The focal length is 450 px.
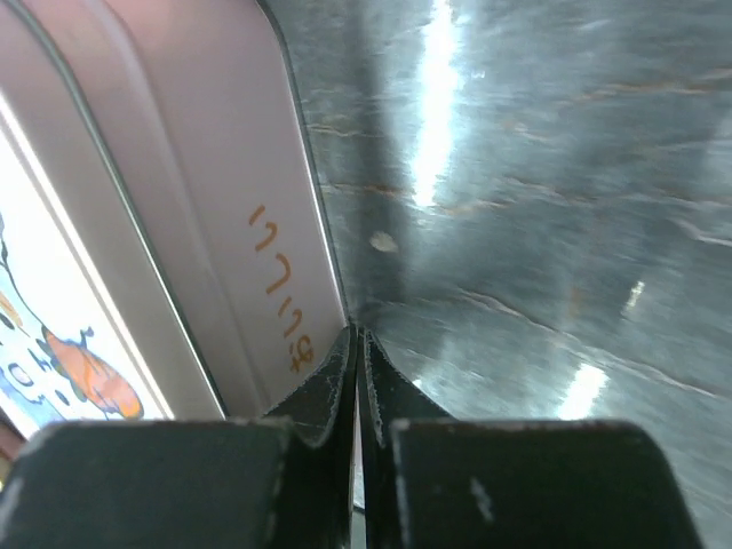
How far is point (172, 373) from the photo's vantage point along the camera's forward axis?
9.8 cm

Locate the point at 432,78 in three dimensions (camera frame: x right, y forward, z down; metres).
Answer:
(0.016, 0.103, -0.046)

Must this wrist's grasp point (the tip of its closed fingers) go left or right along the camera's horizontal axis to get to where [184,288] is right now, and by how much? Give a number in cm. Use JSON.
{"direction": "left", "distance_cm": 3.7}

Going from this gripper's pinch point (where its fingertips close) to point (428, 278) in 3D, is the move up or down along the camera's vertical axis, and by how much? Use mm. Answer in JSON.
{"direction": "up", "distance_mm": 20}

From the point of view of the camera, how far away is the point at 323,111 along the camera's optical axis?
0.12 meters

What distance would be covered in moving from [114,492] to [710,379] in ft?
0.41

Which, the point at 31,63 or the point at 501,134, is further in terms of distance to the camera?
the point at 501,134

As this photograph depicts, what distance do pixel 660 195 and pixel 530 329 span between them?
4.7cm

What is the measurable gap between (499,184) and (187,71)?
0.242 feet

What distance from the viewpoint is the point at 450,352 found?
0.14 m

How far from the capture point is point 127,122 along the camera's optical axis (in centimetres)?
8.3

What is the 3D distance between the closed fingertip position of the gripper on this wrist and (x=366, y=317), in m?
0.008

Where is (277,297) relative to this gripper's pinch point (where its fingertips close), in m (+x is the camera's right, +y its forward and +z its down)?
(-0.021, -0.028, -0.015)

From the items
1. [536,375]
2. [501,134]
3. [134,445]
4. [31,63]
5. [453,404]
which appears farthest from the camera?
[453,404]

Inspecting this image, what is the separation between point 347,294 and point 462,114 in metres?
0.07

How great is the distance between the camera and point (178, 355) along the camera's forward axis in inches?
3.89

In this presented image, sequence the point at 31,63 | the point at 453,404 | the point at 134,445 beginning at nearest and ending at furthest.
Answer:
1. the point at 134,445
2. the point at 31,63
3. the point at 453,404

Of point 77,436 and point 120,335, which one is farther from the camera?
point 120,335

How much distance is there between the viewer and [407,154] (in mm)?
116

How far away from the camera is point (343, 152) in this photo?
4.90 inches

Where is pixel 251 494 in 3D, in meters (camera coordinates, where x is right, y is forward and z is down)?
(-0.008, 0.031, 0.015)

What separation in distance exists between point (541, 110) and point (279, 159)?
6.4 centimetres

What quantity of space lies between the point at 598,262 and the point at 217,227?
0.09 m

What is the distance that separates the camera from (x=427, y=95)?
106 millimetres

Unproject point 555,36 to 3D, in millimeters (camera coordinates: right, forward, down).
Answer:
(38, 88, -47)

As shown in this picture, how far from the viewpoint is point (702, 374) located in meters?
0.11

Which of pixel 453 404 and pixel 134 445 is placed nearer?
pixel 134 445
